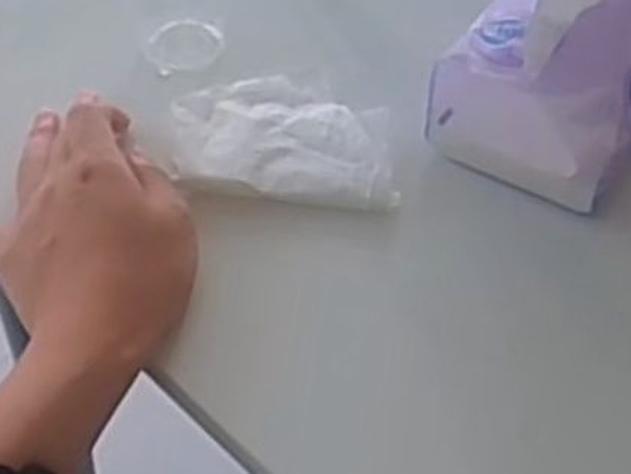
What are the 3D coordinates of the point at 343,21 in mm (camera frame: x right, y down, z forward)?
(17, -132, 644)

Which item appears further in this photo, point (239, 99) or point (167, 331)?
point (239, 99)

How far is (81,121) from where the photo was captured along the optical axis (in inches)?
20.92

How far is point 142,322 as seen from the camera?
1.549 ft

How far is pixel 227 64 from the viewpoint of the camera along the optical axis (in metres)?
0.62

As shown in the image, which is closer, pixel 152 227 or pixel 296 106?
pixel 152 227

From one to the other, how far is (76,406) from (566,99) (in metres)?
0.26

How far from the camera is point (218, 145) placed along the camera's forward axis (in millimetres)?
557

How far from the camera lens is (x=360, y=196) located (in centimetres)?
53.8

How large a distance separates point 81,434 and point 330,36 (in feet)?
0.97

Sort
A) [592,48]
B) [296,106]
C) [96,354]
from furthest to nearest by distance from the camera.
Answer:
[296,106]
[592,48]
[96,354]

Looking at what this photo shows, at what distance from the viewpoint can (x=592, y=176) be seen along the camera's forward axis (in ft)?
1.68

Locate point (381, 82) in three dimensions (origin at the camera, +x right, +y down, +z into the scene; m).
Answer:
(0.039, -0.091, 0.616)

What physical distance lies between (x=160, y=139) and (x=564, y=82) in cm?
21.6

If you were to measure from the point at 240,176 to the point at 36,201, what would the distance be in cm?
9.9

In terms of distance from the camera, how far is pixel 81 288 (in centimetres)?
47.5

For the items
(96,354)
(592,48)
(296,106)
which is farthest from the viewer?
(296,106)

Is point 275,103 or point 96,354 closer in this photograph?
point 96,354

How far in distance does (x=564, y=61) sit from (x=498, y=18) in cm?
4.8

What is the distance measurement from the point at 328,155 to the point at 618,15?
0.16 metres

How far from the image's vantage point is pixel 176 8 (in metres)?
0.62

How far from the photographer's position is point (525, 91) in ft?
1.64

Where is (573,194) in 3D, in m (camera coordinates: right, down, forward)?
(0.130, -0.021, 0.522)
